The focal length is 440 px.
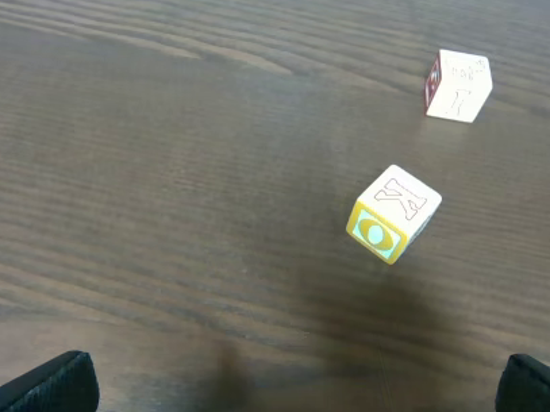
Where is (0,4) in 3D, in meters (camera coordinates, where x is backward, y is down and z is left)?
(-0.313, -0.139, 0.189)

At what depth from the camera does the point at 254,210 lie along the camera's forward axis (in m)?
0.229

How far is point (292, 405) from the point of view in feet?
0.580

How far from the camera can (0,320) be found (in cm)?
19.0

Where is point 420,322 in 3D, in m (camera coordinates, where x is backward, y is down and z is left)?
(-0.200, 0.054, -0.068)

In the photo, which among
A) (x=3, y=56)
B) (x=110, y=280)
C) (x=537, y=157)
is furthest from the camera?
(x=3, y=56)

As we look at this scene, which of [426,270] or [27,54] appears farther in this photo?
[27,54]

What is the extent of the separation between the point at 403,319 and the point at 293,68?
0.587 ft

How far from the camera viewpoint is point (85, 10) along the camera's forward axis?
12.43 inches

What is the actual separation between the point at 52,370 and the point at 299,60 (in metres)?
0.260

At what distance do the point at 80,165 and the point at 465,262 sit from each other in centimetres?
20.8

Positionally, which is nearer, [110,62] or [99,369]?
[99,369]

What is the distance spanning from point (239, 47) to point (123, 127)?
0.100 meters

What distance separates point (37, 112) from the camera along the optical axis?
25.9cm

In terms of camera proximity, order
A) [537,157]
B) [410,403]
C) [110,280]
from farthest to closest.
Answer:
[537,157], [110,280], [410,403]

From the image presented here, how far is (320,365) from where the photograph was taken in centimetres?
18.6

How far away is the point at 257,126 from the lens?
0.863ft

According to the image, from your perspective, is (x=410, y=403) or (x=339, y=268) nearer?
(x=410, y=403)

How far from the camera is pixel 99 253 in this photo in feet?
0.692

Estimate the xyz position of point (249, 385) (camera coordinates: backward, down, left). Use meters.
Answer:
(-0.180, 0.075, 0.011)

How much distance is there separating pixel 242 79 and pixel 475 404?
0.733 feet

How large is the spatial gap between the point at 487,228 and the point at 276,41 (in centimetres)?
18.7

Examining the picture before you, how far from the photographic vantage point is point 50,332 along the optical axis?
188 millimetres
